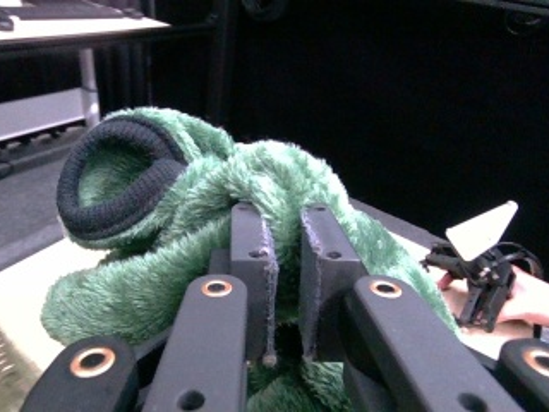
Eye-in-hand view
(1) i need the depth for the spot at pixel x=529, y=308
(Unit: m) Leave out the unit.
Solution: 0.49
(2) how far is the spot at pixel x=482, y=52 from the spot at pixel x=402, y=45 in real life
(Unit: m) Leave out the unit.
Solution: 0.23
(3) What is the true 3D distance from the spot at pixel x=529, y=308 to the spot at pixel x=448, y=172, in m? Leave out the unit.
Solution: 0.87
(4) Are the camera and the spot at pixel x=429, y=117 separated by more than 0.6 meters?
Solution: yes
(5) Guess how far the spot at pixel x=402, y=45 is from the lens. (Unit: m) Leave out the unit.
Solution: 1.23
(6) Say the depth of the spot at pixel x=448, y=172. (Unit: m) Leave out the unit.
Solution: 1.29
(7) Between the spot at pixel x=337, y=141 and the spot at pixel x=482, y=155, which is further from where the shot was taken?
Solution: spot at pixel x=337, y=141
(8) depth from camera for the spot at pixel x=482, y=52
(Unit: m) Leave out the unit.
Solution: 1.11
